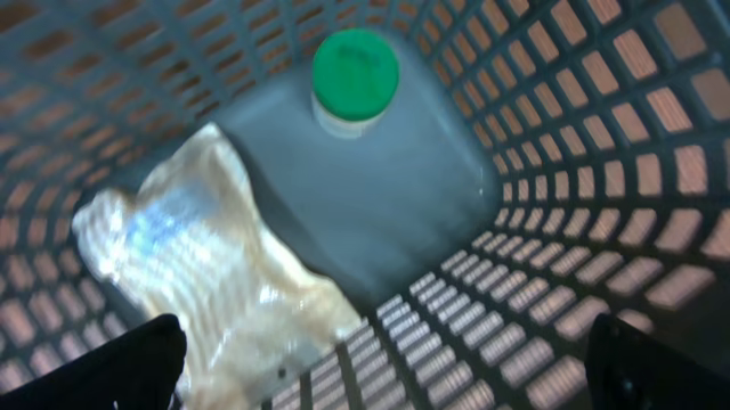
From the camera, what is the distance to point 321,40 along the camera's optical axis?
12.90 inches

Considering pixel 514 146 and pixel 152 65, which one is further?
pixel 514 146

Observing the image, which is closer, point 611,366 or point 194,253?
point 611,366

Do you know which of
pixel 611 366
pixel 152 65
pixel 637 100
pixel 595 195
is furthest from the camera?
pixel 595 195

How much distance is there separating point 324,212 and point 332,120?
94 millimetres

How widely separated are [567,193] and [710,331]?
0.500ft

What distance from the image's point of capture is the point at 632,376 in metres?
0.074

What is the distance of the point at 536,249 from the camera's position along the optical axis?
0.886 feet

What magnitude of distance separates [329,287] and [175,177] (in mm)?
162

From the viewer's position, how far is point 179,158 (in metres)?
0.322

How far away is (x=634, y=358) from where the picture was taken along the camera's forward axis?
74mm

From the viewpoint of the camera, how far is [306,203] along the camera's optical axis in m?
0.350

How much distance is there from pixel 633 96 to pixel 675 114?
0.023 metres

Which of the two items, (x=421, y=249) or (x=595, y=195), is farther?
(x=421, y=249)

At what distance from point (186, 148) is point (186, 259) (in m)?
0.097

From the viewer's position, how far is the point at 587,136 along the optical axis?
0.807 feet

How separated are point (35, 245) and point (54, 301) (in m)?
0.046

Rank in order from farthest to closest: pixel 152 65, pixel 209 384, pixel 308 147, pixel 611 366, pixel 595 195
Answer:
pixel 308 147 > pixel 209 384 > pixel 595 195 > pixel 152 65 > pixel 611 366

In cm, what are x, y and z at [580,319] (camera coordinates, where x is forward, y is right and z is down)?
(18.5, 10.7, 5.7)

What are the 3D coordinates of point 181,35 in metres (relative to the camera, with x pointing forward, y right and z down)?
(0.224, -0.113, -0.104)

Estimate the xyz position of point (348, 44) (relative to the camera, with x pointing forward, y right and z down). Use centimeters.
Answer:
(27.5, -1.4, -12.0)

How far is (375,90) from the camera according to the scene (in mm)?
277

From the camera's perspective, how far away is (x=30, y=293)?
25.1cm
